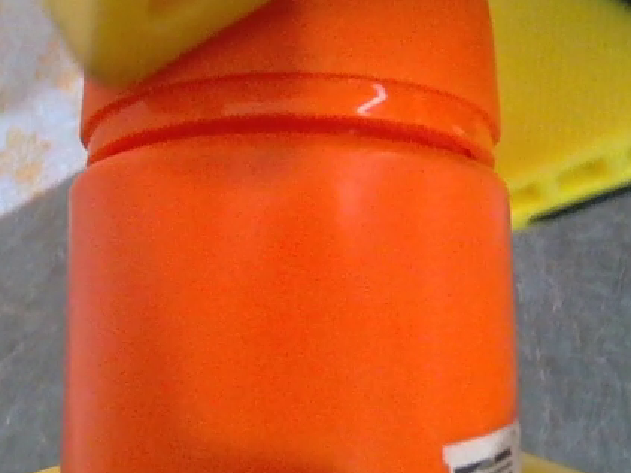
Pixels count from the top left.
### Estimate, in the real 3D scene, the distance from the spot at x=403, y=70 to the spot at x=115, y=299. Answer in centimetres.
3 cm

### how far is the spot at x=582, y=294 from the bottle at x=285, y=348 in real life
Answer in centimetres.
40 cm

### Tell me the distance from the camera to the spot at x=115, y=299. Answer in centimetres.
5 cm

### Is the spot at x=33, y=340 set back farther from the camera than the spot at x=261, y=329?
yes

### Could you estimate how far the bottle at x=285, y=348 is from the camera? Answer in centimetres.
5 cm

### i need the depth for the spot at x=582, y=294
Answer in centimetres.
40 cm

### Between the spot at x=582, y=463 and the spot at x=403, y=70, what's closest to the camera?
the spot at x=403, y=70

